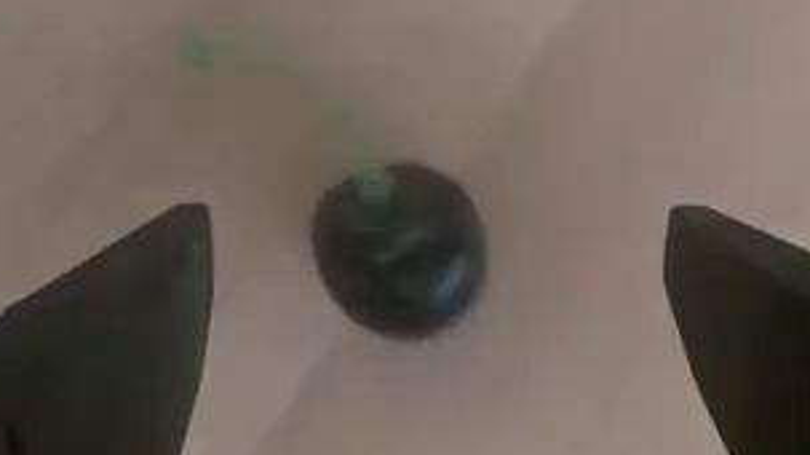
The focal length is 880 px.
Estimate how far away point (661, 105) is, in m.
0.139
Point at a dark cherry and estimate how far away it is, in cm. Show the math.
Location: (399, 250)
Endpoints: (362, 172), (441, 330)
Apparent size = √((441 − 362)² + (330 − 172)²) = 177 px
True size ≈ 2.8 cm
Distance = focal length × true size ÷ apparent size = 880 × 2.8 ÷ 177 = 13.9 cm
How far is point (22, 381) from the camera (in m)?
0.068
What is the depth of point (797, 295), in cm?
7.7
